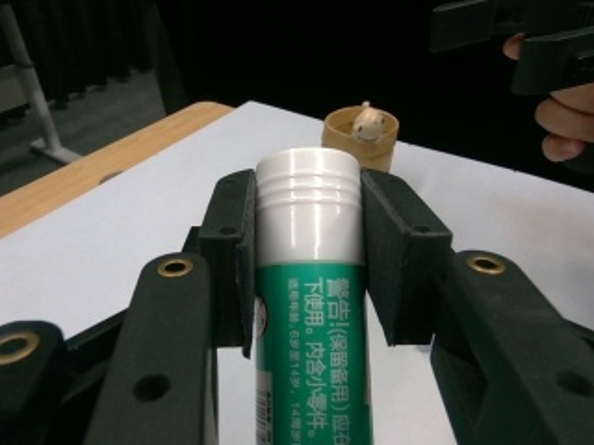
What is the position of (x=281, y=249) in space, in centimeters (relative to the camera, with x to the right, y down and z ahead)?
(-0.4, 0.6, 9.4)

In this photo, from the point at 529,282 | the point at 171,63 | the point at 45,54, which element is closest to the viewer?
the point at 529,282

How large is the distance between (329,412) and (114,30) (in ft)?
8.855

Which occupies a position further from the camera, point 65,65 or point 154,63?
point 65,65

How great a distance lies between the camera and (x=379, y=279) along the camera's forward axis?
9.2 cm

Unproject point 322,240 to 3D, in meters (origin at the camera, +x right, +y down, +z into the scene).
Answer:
(0.006, 0.004, 0.094)

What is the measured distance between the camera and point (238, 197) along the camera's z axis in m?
0.093

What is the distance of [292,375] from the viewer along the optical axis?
8.7 centimetres

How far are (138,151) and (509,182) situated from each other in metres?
0.454

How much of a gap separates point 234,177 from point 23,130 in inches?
91.15

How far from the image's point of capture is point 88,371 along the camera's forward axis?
0.222 feet

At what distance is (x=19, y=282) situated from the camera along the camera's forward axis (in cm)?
31.5

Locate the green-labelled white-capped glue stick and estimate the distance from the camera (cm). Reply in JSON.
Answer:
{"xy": [310, 279], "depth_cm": 9.1}

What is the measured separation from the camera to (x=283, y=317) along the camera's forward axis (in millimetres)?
90

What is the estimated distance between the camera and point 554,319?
0.062m

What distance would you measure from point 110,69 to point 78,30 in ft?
0.937

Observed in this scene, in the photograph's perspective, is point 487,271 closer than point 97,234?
Yes

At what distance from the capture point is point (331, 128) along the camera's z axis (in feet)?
1.235
